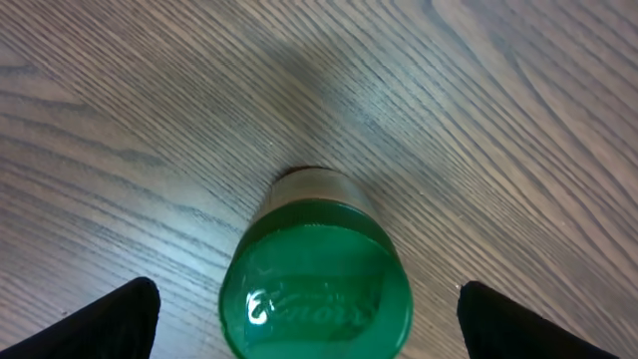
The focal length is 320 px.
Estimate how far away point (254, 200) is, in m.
0.19
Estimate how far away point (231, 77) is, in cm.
17.1
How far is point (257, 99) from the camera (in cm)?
17.4
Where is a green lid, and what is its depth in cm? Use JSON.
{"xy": [318, 284], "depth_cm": 10.5}
